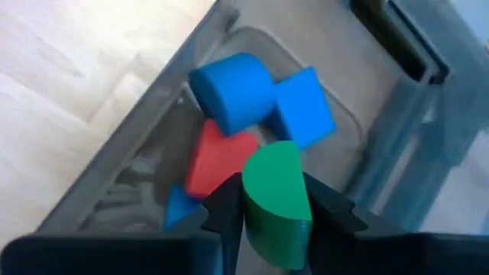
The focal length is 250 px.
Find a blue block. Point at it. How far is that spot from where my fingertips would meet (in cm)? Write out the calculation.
Where the fingertips would meet: pixel (270, 181), depth ≈ 10.9 cm
Blue block: pixel (231, 83), depth ≈ 11.5 cm
Forward = object depth - fingertip depth = 11.5 - 10.9 = 0.6 cm
Right of the fingertips ≈ -1.7 cm
Down from the fingertips ≈ -4.4 cm
Straight-line distance = √(forward² + right² + down²) = √(0.6² + (-1.7)² + (-4.4)²) = 4.8 cm
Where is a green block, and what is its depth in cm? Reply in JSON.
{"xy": [277, 210], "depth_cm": 7.7}
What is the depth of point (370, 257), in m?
0.05
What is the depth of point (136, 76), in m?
0.13
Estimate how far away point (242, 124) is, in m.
0.12
